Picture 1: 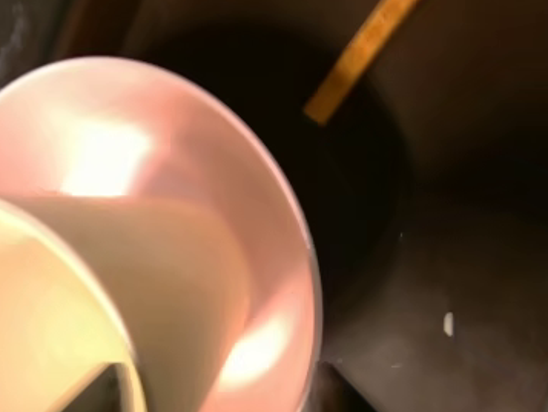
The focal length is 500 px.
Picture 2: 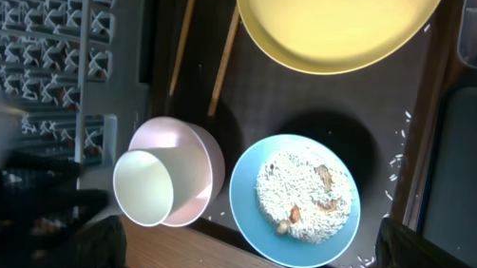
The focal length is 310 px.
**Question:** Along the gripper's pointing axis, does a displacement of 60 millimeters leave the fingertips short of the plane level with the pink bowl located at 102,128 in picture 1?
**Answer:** yes

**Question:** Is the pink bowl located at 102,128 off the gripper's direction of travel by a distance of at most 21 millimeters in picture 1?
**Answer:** no

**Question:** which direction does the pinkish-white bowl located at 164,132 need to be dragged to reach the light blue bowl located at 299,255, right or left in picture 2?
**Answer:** right

